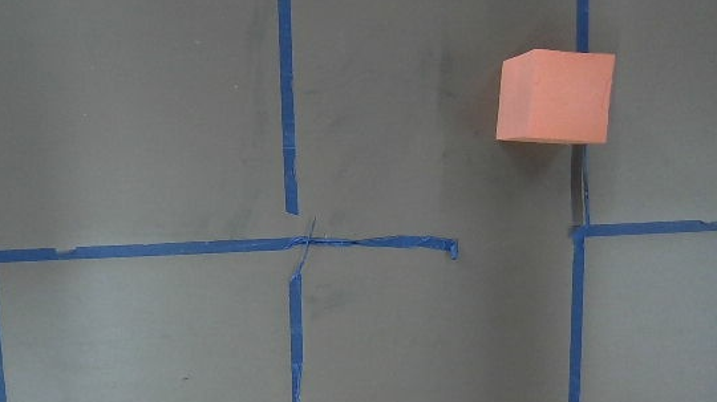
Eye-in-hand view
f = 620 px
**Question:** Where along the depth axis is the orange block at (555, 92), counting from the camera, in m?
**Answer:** 0.441 meters

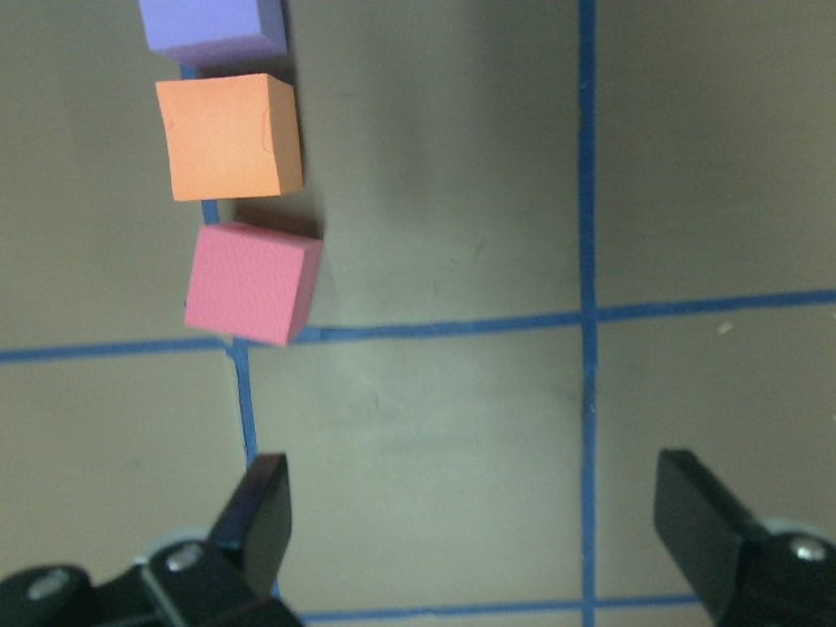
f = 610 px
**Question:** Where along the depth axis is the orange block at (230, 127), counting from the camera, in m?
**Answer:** 0.319 meters

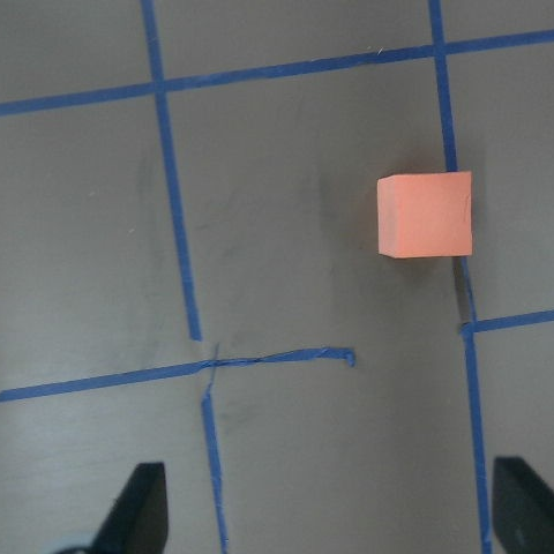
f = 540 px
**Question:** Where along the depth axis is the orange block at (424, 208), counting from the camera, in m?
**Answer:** 0.408 meters

